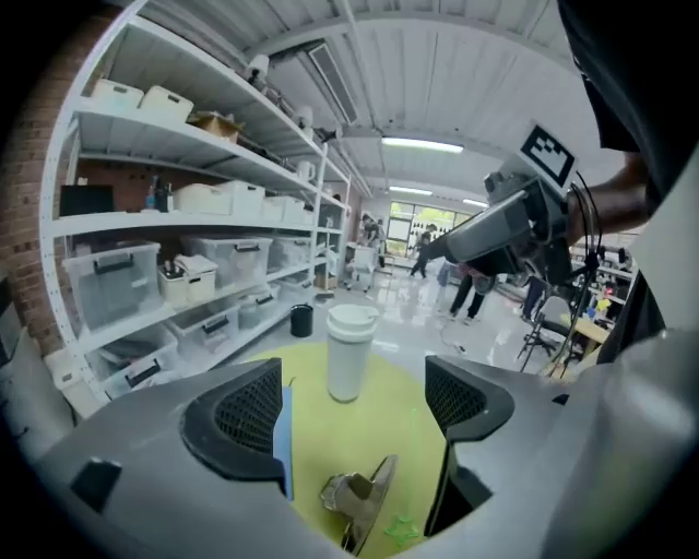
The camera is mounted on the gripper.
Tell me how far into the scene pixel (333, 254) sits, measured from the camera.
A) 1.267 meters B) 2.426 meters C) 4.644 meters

B

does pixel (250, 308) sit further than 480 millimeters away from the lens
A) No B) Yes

B

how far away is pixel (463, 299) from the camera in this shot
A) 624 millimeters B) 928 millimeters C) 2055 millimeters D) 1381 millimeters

C

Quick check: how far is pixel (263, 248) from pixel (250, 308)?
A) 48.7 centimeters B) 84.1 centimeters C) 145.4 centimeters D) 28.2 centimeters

A

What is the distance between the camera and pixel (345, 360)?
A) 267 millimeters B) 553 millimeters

A

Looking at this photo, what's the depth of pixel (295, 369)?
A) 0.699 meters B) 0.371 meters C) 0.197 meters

B

